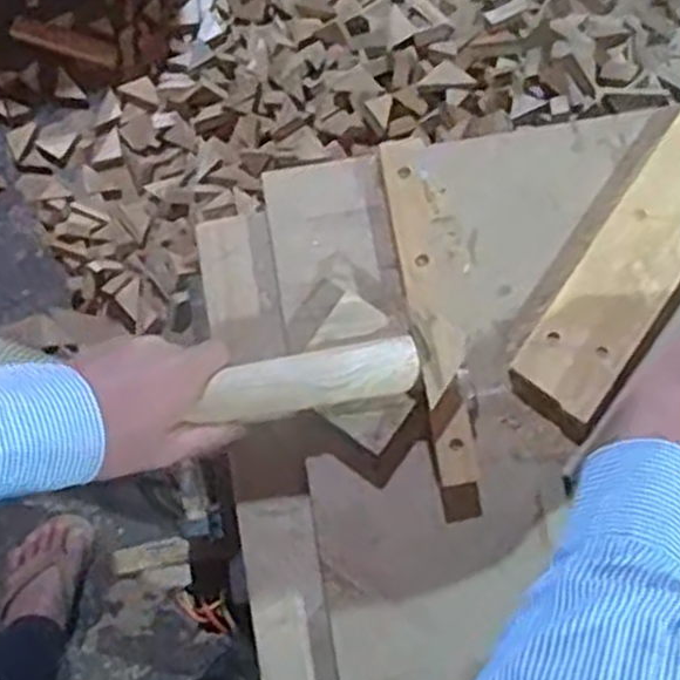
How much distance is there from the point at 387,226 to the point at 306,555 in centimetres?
23.9

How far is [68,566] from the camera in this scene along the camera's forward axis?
4.697 feet

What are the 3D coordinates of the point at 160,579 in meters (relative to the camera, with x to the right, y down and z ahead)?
(-0.283, 0.378, 1.444)

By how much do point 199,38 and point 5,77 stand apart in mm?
349

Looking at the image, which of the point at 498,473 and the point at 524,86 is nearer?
the point at 498,473

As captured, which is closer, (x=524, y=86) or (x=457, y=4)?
(x=524, y=86)

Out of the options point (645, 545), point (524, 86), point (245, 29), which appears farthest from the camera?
point (245, 29)

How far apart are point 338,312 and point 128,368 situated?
0.144 meters

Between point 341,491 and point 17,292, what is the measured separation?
104.5 centimetres

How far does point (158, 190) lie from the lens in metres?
1.514

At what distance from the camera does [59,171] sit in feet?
5.068

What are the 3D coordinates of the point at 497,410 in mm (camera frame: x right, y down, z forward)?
(109, 49, 629)

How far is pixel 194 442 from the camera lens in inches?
23.26

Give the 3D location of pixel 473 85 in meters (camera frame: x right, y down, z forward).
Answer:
(0.181, -0.346, 1.220)

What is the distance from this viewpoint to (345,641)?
2.002 feet

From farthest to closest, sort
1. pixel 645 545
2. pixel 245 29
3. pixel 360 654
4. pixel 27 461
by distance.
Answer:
pixel 245 29
pixel 360 654
pixel 27 461
pixel 645 545

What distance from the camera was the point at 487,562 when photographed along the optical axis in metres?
0.614

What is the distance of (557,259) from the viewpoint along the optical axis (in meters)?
0.642

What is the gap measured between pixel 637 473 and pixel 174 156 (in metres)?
1.163

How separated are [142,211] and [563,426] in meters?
1.045

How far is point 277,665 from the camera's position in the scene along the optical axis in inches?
24.49

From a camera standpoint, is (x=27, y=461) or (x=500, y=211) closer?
(x=27, y=461)

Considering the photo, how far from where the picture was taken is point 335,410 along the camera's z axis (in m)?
0.605
